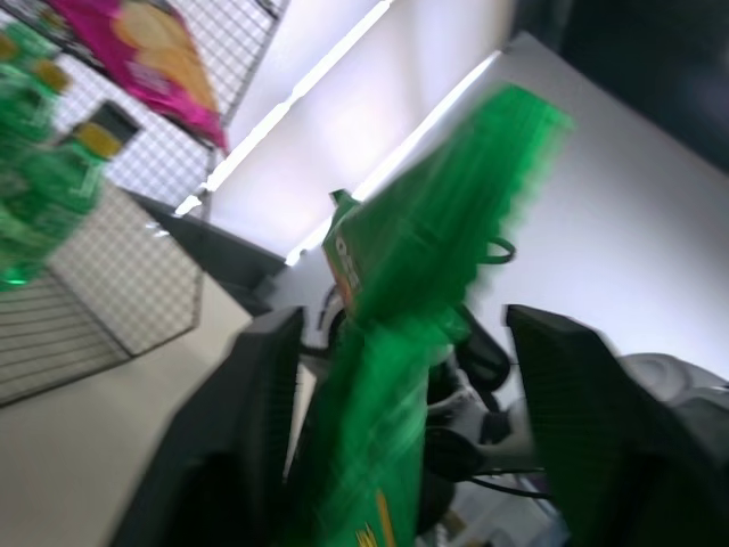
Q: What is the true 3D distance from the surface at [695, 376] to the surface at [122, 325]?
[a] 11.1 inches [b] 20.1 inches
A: b
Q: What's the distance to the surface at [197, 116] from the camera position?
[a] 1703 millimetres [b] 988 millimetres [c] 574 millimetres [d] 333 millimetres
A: d
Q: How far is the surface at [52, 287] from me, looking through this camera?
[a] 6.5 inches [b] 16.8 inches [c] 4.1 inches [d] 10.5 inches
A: b
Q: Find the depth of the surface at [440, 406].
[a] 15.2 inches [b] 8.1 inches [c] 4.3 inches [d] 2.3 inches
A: a
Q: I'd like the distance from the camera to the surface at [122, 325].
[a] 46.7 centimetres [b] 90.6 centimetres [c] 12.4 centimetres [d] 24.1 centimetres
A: a
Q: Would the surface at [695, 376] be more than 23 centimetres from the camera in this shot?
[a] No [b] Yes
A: b
